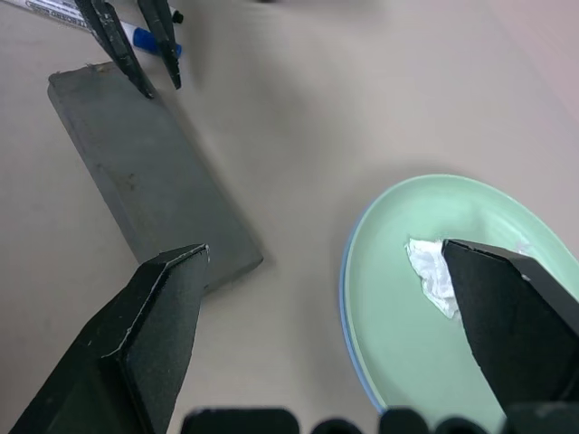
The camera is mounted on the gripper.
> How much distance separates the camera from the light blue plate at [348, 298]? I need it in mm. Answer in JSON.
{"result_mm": 193}
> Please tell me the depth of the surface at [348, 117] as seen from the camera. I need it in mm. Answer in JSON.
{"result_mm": 274}
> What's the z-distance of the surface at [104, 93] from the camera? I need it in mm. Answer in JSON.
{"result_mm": 200}
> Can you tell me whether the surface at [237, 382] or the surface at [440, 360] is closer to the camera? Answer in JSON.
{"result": "surface at [237, 382]"}
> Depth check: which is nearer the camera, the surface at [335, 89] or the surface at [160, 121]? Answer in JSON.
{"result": "surface at [160, 121]"}
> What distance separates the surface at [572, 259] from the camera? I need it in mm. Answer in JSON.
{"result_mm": 250}
